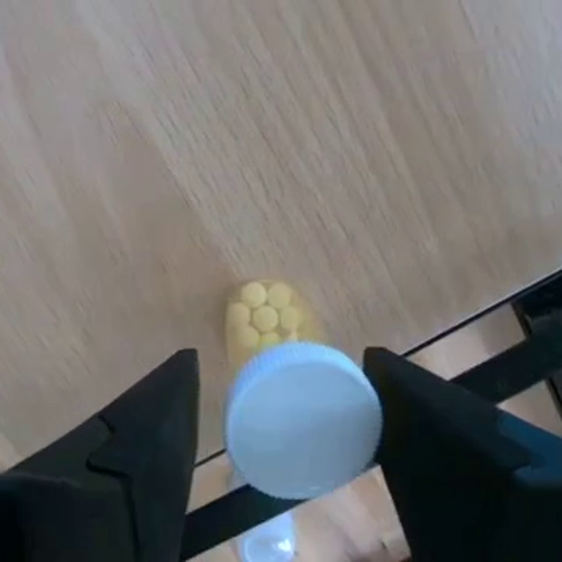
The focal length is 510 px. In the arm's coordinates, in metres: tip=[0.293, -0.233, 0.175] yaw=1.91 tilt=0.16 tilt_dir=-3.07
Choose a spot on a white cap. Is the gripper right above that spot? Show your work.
White cap: at (302, 420)
Going straight down, the gripper lands at: (289, 367)
Offset right in the picture ≈ -0.002 m
Offset up in the picture ≈ 0.002 m
Picture right, in the arm's axes = (cos(yaw), sin(yaw)) = (cos(1.91), sin(1.91)) = (-0.333, 0.943)
Picture up, in the arm's axes = (-sin(yaw), cos(yaw)) = (-0.943, -0.333)
Move = offset right * picture right + offset up * picture up = -0.002 * (-0.333, 0.943) + 0.002 * (-0.943, -0.333) = (-0.001, -0.003) m
Target = tip + move = (0.293, -0.233) + (-0.001, -0.003) = (0.292, -0.236) m
Distance to move = sqrt((-0.001)^2 + (-0.003)^2) = 0.003 m
Lined up (within 0.02 m)? 0.003 < 0.02, so yes
